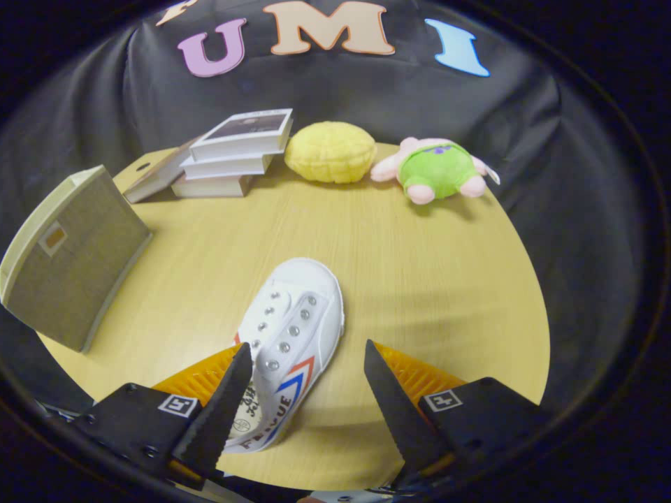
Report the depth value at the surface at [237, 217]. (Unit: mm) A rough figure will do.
322
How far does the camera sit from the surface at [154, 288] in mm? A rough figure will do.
240
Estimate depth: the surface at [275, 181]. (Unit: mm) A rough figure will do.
380
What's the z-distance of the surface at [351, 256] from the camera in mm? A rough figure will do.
279
